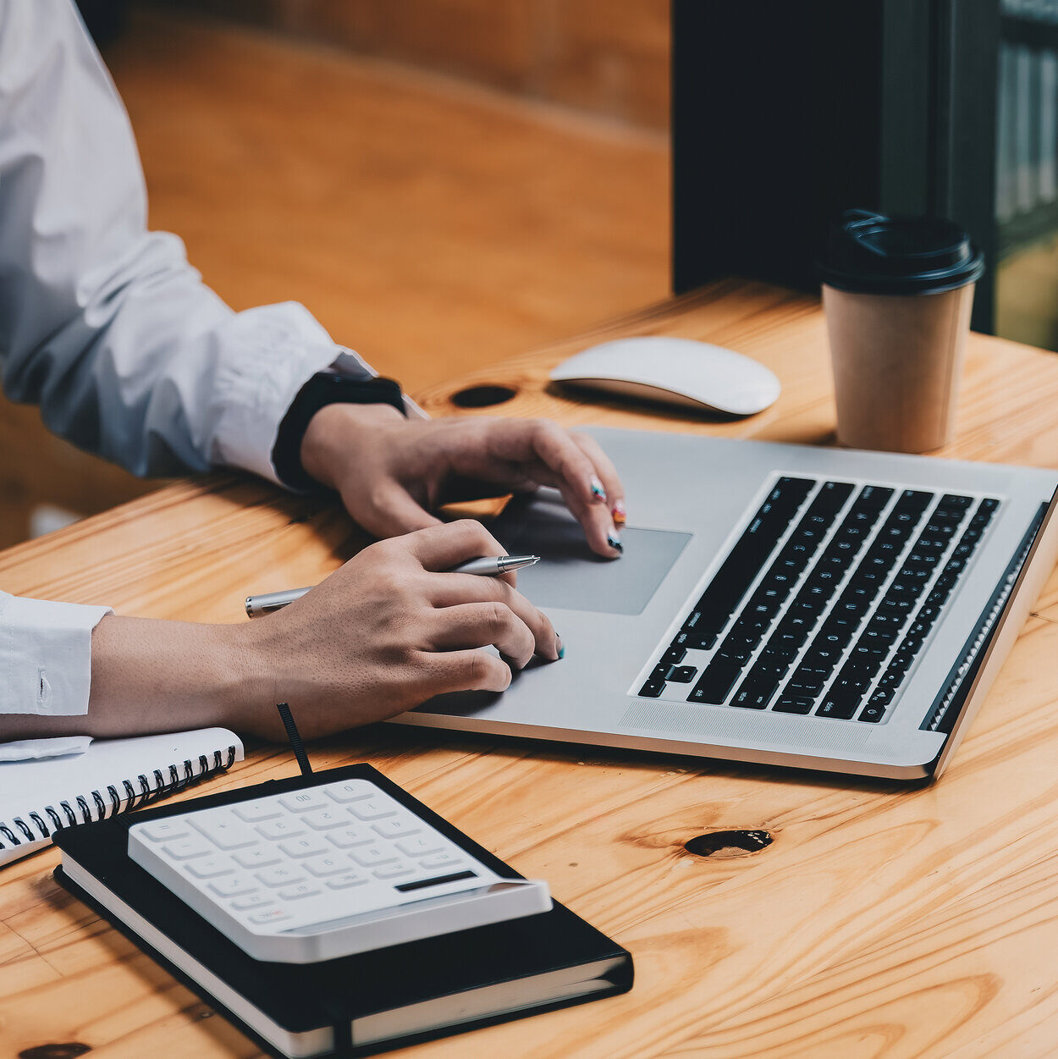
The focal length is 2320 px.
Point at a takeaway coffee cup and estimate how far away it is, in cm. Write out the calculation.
Location: (897, 326)
Opposite edges: (895, 451), (899, 218)
Size in the image = √((899 − 895)² + (451 − 218)²) = 233 px
True size ≈ 11.2 cm
Depth = focal length × true size ÷ size in the image = 2320 × 11.2 ÷ 233 = 111.5 cm
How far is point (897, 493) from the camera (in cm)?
105.7
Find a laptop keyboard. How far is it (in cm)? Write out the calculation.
Location: (823, 600)
Opposite edges: (645, 696), (991, 499)
Size in the image = √((991 − 645)² + (696 − 499)²) = 398 px
True size ≈ 16.7 cm
Depth = focal length × true size ÷ size in the image = 2320 × 16.7 ÷ 398 = 97.3 cm
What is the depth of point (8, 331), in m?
1.248
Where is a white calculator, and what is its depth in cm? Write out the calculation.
Location: (325, 872)
Opposite edges: (129, 852), (548, 894)
Size in the image = √((548 − 129)² + (894 − 852)²) = 421 px
True size ≈ 14.7 cm
Depth = focal length × true size ÷ size in the image = 2320 × 14.7 ÷ 421 = 81.0 cm
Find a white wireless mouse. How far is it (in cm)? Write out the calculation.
Location: (674, 374)
Opposite edges: (564, 361), (779, 387)
Size in the image = √((779 − 564)² + (387 − 361)²) = 217 px
True size ≈ 11.3 cm
Depth = focal length × true size ÷ size in the image = 2320 × 11.3 ÷ 217 = 120.8 cm
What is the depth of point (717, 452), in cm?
113.1
